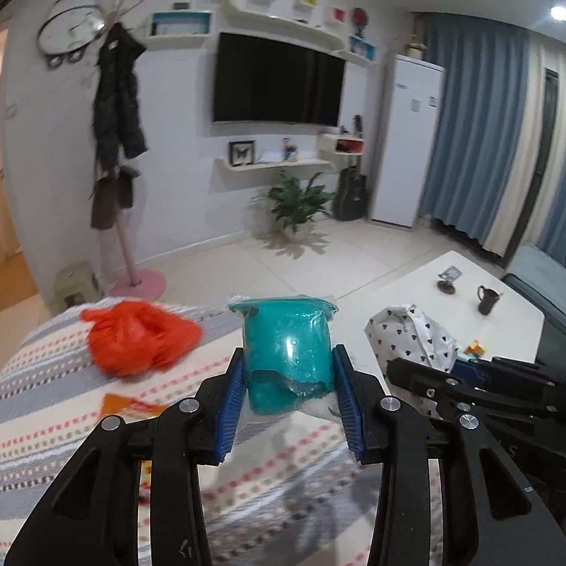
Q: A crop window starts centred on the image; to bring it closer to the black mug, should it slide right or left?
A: right
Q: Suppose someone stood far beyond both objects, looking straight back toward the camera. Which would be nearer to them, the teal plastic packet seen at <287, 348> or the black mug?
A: the black mug
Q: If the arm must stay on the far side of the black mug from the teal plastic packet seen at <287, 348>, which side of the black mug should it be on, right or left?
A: right
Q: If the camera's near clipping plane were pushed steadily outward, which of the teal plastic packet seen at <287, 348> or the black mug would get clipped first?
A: the teal plastic packet
